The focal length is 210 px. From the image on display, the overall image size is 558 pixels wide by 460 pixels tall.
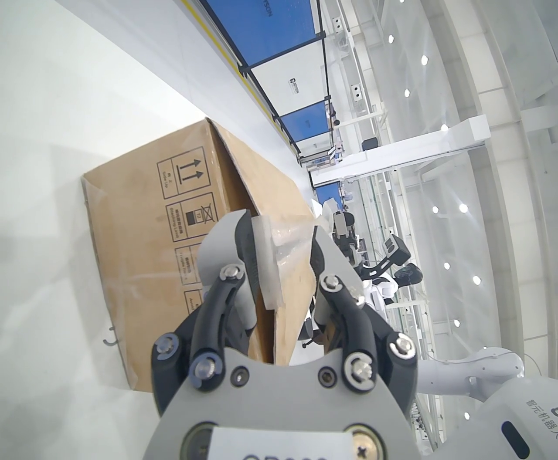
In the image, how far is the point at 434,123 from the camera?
4.309 metres

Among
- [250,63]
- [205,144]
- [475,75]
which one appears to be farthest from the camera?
[475,75]

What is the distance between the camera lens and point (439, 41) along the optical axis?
362.3 cm

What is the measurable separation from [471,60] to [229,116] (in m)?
4.265

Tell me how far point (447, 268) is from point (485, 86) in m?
4.008

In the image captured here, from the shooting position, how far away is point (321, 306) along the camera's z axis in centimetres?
8.5

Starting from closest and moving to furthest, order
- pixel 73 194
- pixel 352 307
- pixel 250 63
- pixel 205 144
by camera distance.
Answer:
pixel 352 307, pixel 205 144, pixel 73 194, pixel 250 63

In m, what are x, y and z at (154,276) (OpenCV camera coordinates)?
(-0.118, 0.042, 0.185)

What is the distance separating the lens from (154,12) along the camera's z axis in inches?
48.26

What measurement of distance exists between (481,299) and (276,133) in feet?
18.381

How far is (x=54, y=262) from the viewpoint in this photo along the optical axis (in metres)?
0.173

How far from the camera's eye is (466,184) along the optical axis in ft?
13.722

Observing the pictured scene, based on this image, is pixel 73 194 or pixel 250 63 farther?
pixel 250 63

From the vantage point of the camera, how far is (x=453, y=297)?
16.589 feet

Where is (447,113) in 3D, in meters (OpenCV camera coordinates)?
(3.224, -2.321, 3.922)

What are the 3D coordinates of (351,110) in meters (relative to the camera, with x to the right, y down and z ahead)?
(1.607, -2.875, 4.938)

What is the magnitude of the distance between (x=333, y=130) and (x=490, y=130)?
272.1 centimetres

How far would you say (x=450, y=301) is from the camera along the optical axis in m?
5.073

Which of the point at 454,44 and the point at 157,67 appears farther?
the point at 454,44

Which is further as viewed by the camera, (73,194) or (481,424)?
(481,424)

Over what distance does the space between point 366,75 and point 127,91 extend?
6.365 meters

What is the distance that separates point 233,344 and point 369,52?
6867 millimetres

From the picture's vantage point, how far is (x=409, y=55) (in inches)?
170.69
